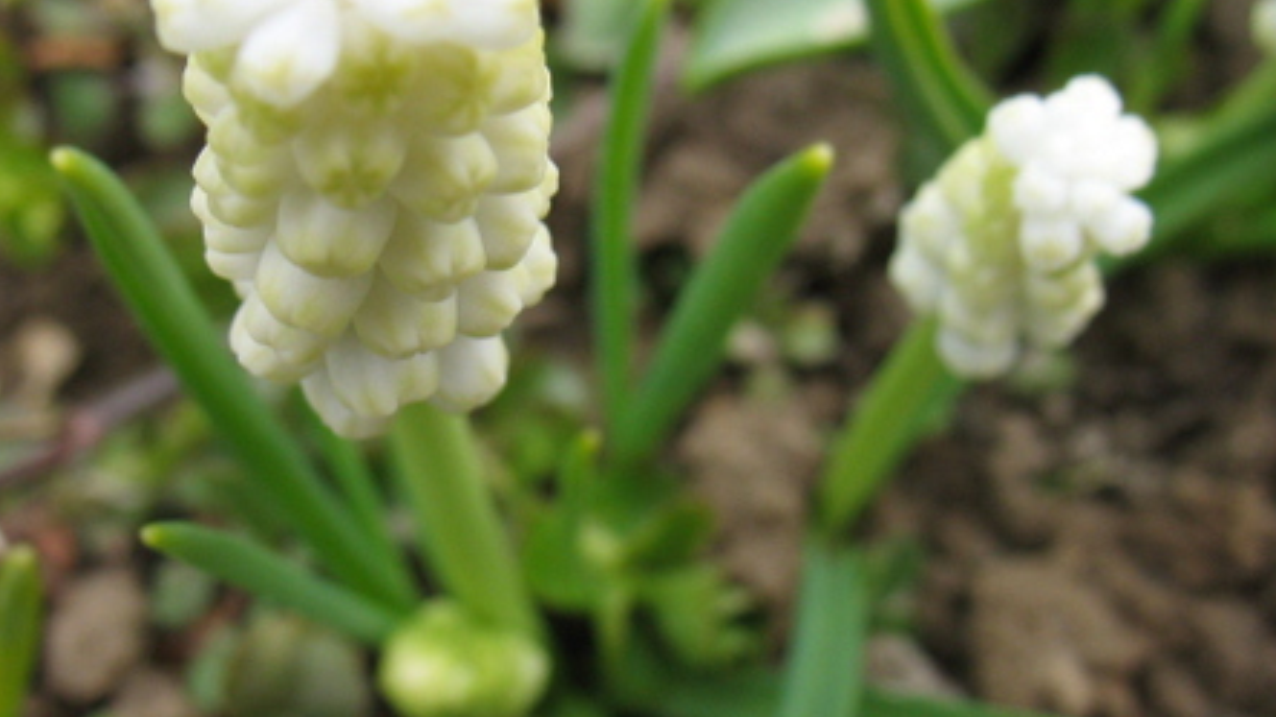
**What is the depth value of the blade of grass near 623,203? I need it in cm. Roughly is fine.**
It's 18 cm away.

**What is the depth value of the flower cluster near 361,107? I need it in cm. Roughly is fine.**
It's 12 cm away.

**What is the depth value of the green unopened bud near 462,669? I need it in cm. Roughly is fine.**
It's 18 cm away.

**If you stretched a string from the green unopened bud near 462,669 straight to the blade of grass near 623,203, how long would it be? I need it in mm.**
Somewhere around 41 mm.

